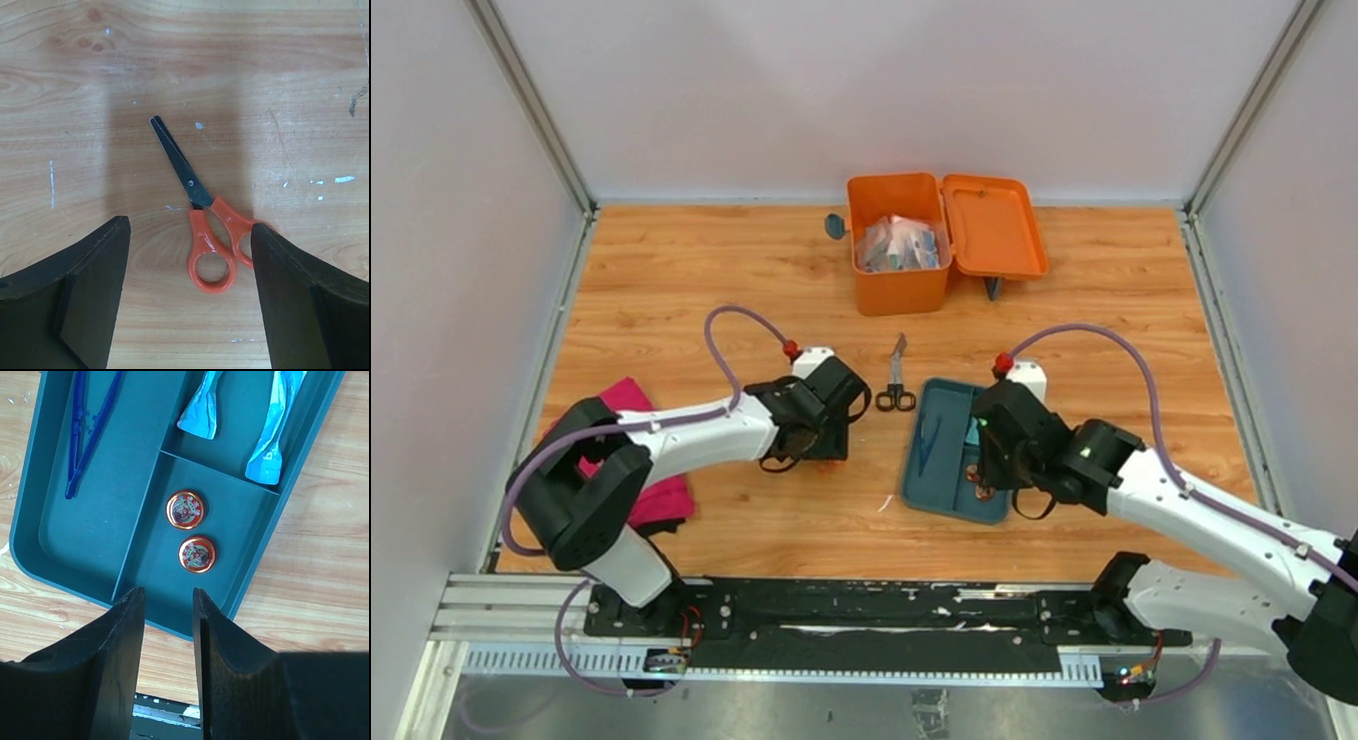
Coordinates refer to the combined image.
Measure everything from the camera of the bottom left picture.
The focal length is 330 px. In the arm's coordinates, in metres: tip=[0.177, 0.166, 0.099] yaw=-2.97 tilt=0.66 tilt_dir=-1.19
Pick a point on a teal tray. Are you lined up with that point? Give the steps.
Teal tray: at (96, 532)
Going straight down, the gripper lands at: (189, 557)
Error right in the image ≈ -0.069 m
Error up in the image ≈ 0.014 m
Image right, in the arm's axes = (cos(yaw), sin(yaw)) = (cos(-2.97), sin(-2.97)) = (-0.985, -0.171)
Image up, in the arm's axes = (-sin(yaw), cos(yaw)) = (0.171, -0.985)
Move = error right · image right + error up · image up = -0.069 · (-0.985, -0.171) + 0.014 · (0.171, -0.985) = (0.070, -0.002) m
New position = tip + move = (0.177, 0.166) + (0.070, -0.002) = (0.247, 0.164) m
Length of the move = √(0.070² + (-0.002)²) = 0.070 m
Lined up (within 0.02 m)? 0.070 ≥ 0.02, so no
